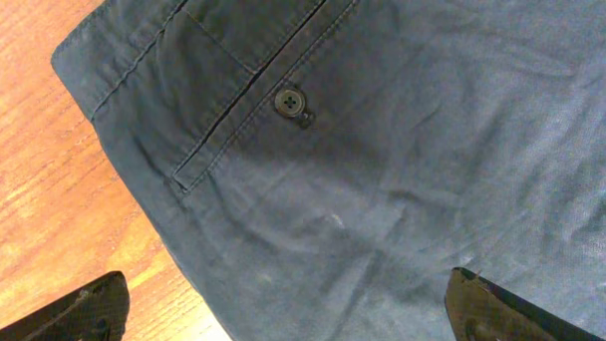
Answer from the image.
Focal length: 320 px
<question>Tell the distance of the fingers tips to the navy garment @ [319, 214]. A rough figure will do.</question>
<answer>8cm</answer>
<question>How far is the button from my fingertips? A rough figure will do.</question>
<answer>10cm</answer>
